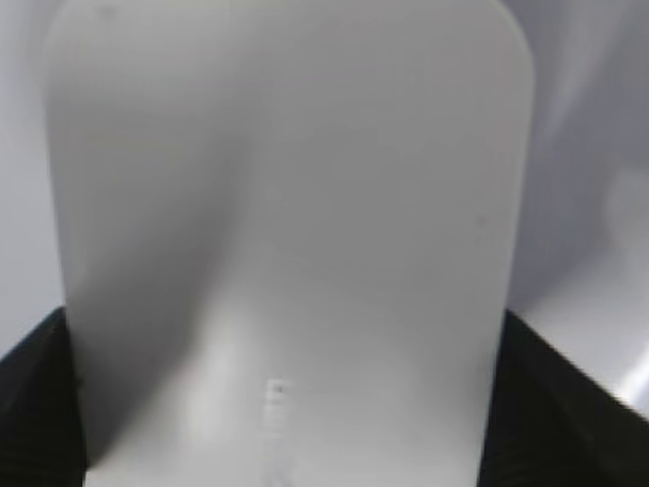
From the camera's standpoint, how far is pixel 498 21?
3.69 inches

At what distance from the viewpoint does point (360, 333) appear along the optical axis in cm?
10.8

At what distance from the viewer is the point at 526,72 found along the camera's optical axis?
0.315ft

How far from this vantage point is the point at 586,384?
0.311 feet

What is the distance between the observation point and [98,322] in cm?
10.7

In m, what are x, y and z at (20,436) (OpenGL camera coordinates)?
(-0.035, -0.022, -0.085)

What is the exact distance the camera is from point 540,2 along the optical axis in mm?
111

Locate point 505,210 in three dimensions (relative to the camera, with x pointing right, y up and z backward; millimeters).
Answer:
(25, 5, -102)

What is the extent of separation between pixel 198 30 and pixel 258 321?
0.137 ft

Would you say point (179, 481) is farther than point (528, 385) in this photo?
Yes

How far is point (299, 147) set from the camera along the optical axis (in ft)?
0.321

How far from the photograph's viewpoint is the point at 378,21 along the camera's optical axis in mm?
93

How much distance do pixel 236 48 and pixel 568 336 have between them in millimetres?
86

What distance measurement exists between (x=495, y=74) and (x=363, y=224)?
26mm

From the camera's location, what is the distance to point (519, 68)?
0.096 m

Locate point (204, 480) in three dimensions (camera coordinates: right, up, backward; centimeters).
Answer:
(-1.9, -3.7, -11.9)

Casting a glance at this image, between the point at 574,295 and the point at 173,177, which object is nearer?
the point at 173,177

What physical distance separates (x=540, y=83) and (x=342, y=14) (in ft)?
0.134

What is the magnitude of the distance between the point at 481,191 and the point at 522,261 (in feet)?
0.126

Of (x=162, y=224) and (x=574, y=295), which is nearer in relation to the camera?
(x=162, y=224)

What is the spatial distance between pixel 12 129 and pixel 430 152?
8.3cm
